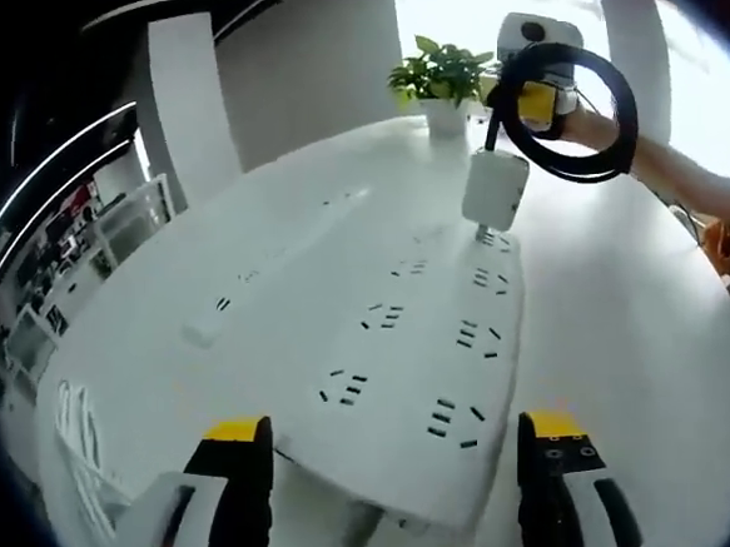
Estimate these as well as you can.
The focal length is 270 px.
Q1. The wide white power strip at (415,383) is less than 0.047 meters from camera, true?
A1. no

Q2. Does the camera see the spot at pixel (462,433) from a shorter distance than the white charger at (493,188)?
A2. yes

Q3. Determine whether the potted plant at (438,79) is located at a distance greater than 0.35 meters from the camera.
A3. yes

